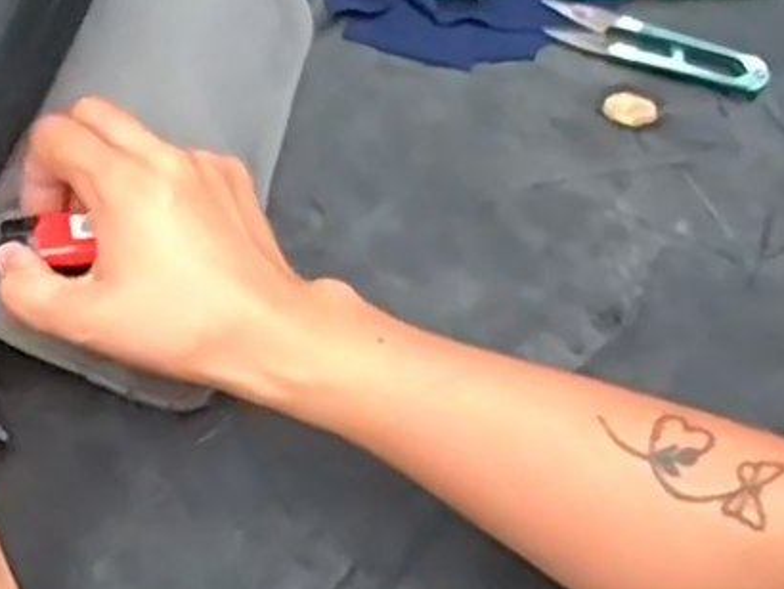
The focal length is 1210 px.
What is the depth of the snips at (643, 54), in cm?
55.6
